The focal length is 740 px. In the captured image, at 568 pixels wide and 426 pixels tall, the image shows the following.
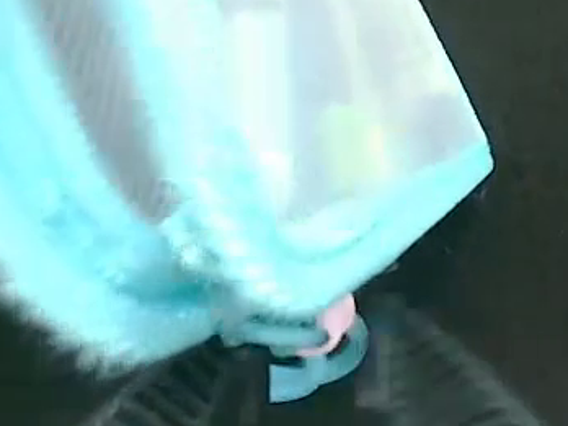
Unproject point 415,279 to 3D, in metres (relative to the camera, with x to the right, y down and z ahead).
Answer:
(0.046, 0.023, 0.255)

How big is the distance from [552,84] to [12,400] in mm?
224

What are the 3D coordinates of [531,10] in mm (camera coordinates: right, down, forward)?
(100, -82, 296)

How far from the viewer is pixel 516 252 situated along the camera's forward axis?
26.8 centimetres

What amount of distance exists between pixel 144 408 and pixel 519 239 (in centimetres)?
19.7

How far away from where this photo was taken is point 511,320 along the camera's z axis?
26.1cm

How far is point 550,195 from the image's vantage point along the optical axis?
27.7 centimetres

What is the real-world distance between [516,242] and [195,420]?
192 millimetres

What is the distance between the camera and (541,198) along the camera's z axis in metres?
0.28

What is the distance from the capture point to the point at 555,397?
0.848 feet

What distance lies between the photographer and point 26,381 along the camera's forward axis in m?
0.22

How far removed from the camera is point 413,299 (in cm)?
25.2

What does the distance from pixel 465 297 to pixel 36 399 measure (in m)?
0.14

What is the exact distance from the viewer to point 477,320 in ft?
0.84

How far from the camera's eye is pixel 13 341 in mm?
220

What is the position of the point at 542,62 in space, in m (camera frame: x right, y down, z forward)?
(0.103, -0.060, 0.291)
